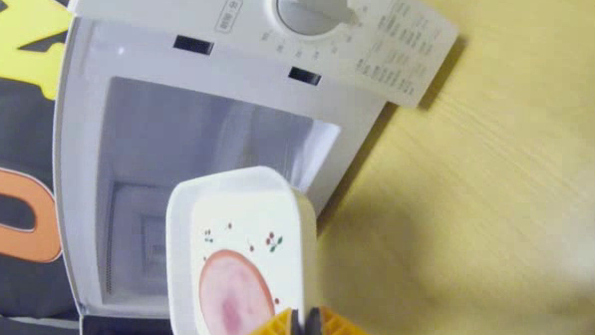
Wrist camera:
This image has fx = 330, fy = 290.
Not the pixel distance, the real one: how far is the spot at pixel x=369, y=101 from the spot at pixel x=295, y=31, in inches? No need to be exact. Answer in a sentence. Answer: The spot at pixel x=369, y=101 and the spot at pixel x=295, y=31 sit about 4 in from each other.
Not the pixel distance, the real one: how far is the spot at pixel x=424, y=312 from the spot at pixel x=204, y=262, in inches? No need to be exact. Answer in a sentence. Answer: The spot at pixel x=424, y=312 and the spot at pixel x=204, y=262 sit about 7 in from each other.
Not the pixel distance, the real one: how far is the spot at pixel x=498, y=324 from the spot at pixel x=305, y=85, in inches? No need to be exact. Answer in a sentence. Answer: The spot at pixel x=498, y=324 and the spot at pixel x=305, y=85 sit about 9 in from each other.
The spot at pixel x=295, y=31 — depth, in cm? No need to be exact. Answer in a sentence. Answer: The distance from the camera to the spot at pixel x=295, y=31 is 16 cm.
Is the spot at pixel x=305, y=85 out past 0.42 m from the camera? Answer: no
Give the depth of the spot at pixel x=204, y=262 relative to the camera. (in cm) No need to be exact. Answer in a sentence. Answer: The distance from the camera to the spot at pixel x=204, y=262 is 22 cm.
